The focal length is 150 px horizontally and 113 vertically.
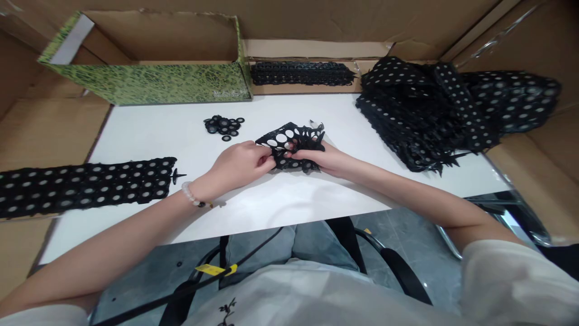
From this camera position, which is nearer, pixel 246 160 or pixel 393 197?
pixel 246 160

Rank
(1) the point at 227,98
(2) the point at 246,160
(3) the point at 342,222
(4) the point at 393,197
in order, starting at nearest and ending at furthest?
(2) the point at 246,160 → (4) the point at 393,197 → (1) the point at 227,98 → (3) the point at 342,222

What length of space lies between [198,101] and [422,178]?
0.558 m

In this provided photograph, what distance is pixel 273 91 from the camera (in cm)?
38.7

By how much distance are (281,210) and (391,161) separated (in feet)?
0.893

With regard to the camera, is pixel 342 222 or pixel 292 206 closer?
pixel 292 206

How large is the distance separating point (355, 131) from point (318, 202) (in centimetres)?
24.1

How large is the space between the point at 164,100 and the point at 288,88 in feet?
0.971

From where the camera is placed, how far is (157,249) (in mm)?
776

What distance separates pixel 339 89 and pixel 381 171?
1.118 ft

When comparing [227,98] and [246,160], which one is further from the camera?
[227,98]

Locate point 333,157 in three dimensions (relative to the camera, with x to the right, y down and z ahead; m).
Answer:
(0.061, -0.007, 0.232)

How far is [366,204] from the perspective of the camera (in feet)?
0.911

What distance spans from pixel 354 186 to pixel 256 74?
461mm

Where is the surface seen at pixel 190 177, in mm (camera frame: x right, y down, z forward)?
(-198, 42, 277)

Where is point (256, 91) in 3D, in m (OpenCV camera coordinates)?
(-0.099, -0.241, 0.382)

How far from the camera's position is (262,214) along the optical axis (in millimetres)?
256

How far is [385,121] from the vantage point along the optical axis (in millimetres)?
344

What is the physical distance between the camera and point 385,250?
1.338ft

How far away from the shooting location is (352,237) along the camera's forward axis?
0.506 metres

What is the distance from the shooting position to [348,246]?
492 millimetres

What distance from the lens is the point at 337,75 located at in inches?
16.86

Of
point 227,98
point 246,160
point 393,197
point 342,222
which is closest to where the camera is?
point 246,160
